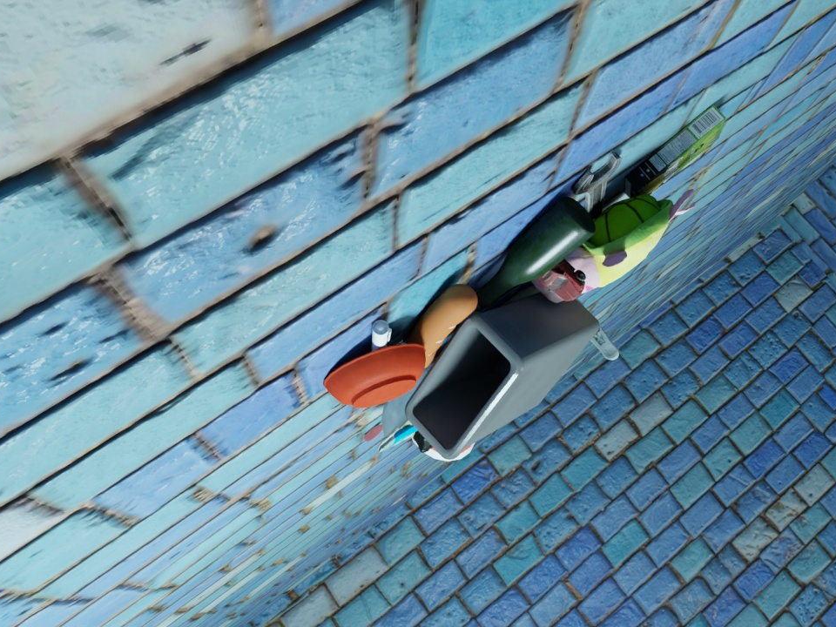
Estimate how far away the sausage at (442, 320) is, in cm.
93.9
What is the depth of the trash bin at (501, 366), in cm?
106.1
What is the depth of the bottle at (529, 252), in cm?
94.3
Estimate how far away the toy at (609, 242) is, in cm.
104.9
